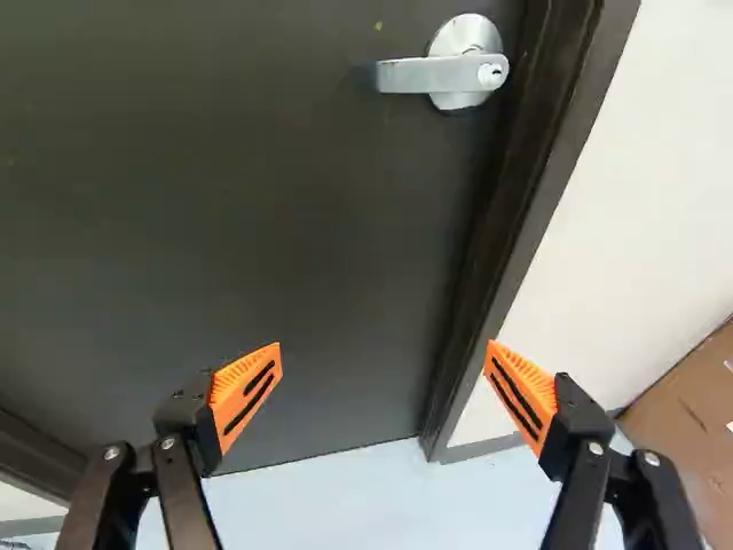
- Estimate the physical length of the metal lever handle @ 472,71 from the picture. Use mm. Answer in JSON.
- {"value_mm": 121}
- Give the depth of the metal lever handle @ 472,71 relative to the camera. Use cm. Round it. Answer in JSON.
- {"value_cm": 24}
